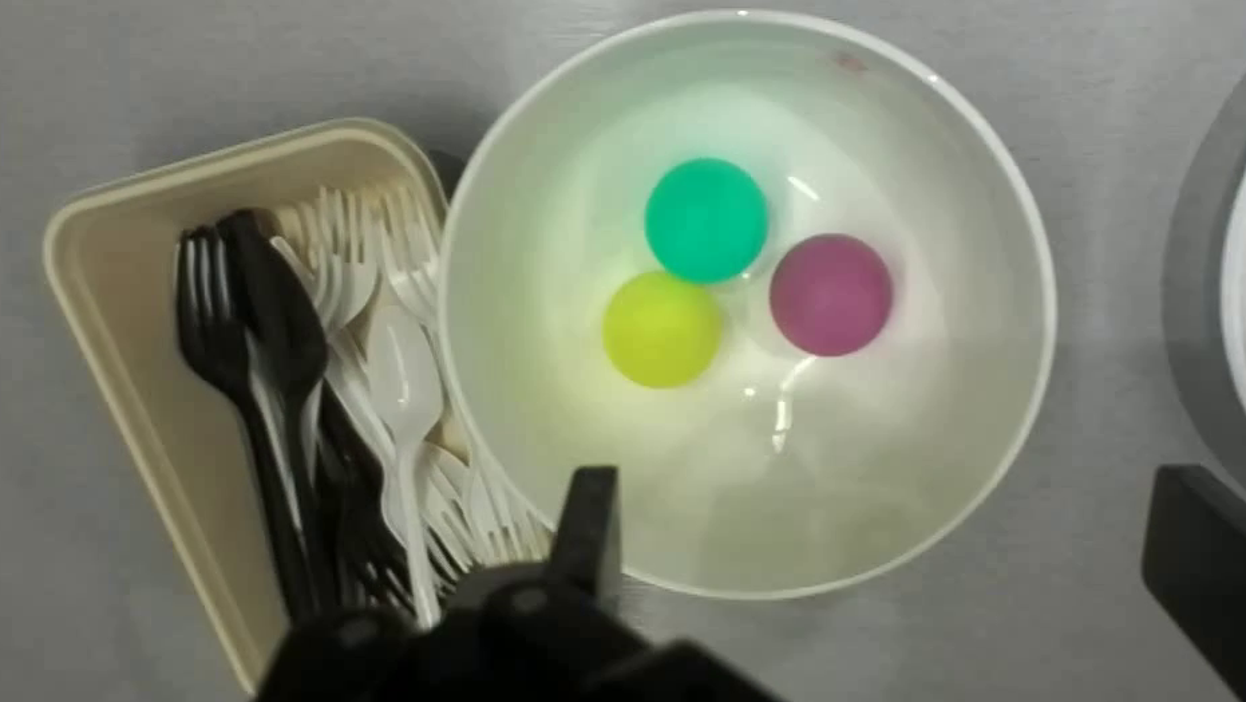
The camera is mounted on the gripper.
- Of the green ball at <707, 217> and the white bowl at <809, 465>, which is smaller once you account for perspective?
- the green ball
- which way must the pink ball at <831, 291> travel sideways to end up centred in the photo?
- left
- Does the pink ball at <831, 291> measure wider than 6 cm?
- no
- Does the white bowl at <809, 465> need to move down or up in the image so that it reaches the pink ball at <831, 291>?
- up
